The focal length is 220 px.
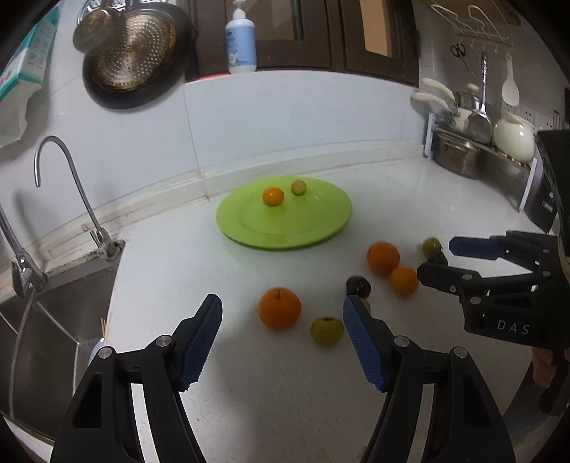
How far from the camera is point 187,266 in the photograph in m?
0.276

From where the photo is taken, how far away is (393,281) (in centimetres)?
21.0

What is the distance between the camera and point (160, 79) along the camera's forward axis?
25.5 centimetres

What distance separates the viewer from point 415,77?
501mm

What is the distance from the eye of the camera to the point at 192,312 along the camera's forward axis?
0.219 metres

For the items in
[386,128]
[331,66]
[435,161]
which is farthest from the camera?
[435,161]

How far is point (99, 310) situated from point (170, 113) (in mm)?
359

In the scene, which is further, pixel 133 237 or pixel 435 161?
pixel 435 161

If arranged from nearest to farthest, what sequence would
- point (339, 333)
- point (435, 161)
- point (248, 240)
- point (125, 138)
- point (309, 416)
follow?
point (309, 416) → point (339, 333) → point (248, 240) → point (125, 138) → point (435, 161)

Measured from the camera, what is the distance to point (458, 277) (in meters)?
0.104

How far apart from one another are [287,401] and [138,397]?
0.471 ft

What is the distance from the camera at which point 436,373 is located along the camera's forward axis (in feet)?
0.181

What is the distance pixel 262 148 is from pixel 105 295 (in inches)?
16.13

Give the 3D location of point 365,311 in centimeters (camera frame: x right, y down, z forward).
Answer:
(3.9, 3.3, 9.5)

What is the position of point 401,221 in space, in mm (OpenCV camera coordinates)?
(197, -33, 324)

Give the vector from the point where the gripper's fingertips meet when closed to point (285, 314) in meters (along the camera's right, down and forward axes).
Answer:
(0.003, 0.029, 0.053)

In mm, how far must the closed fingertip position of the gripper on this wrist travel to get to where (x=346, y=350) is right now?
97

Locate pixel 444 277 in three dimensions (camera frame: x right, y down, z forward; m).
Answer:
(0.110, 0.025, 0.118)

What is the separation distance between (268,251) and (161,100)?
1.127 feet

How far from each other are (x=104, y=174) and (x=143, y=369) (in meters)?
0.452

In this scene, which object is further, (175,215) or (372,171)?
(372,171)

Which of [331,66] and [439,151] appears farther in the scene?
[439,151]

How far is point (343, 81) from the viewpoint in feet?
1.308

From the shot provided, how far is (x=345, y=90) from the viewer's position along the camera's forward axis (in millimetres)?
415

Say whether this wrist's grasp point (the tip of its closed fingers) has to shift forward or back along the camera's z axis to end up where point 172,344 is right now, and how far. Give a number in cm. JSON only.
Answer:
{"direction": "back", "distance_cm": 6.0}

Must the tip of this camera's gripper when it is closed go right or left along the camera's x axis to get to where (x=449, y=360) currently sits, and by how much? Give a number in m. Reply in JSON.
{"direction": "right", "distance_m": 0.066}

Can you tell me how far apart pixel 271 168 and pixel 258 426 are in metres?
0.452
